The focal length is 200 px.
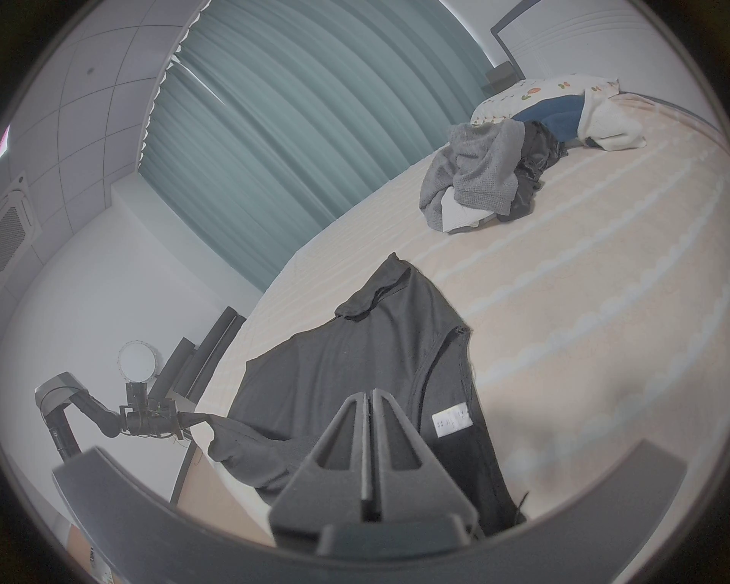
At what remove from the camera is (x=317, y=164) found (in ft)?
4.435

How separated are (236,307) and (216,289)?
0.353 metres

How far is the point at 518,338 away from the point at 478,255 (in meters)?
0.137

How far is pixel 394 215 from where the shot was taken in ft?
1.988

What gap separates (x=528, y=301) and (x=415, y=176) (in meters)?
0.849

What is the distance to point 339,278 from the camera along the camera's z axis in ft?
1.746

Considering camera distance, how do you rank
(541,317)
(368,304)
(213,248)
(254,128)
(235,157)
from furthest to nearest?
(213,248)
(235,157)
(254,128)
(368,304)
(541,317)

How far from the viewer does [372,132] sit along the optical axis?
45.00 inches

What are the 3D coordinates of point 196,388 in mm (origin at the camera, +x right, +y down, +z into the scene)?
(-1775, 1019, 1556)

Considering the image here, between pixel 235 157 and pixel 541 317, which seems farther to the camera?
pixel 235 157

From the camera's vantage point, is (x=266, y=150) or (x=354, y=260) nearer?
(x=354, y=260)

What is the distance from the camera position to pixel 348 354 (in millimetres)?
282

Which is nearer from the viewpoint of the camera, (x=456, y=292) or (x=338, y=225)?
(x=456, y=292)

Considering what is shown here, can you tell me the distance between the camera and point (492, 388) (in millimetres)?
138

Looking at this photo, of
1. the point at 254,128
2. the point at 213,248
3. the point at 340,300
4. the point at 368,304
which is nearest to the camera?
the point at 368,304

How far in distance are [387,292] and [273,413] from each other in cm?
29.2

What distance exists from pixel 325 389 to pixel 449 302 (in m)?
0.207

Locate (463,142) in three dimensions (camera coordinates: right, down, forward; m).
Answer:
(0.164, -0.247, 0.255)

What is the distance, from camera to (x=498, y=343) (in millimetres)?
160

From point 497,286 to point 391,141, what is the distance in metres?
1.427

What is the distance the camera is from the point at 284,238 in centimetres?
190.3

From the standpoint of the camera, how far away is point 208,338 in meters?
1.859

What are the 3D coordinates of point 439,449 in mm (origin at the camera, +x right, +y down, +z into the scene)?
(59, 124, 124)
